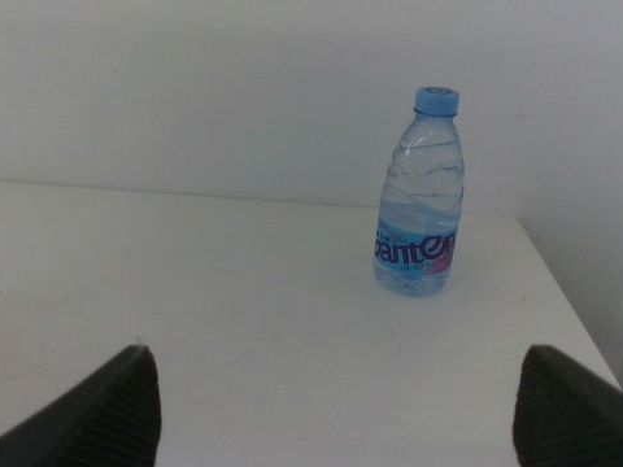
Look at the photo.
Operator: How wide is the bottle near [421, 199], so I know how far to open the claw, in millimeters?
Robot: 61
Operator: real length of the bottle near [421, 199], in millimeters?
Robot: 168
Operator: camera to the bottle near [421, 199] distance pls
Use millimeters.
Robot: 447
